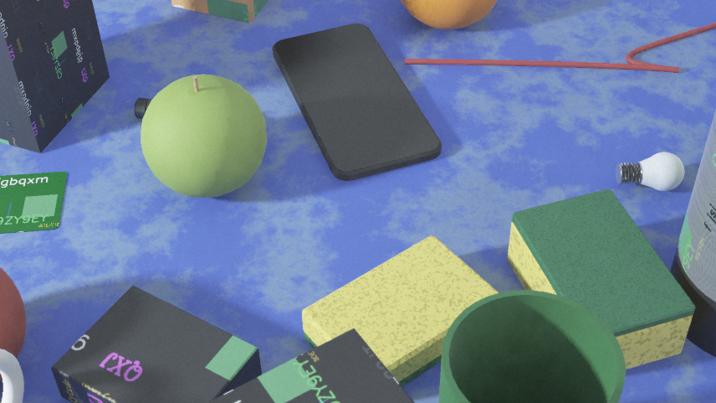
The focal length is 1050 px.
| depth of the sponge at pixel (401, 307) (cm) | 58.1 |
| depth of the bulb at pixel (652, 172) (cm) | 66.4 |
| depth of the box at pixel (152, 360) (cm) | 55.4 |
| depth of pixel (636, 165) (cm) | 67.0 |
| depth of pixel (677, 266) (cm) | 58.8 |
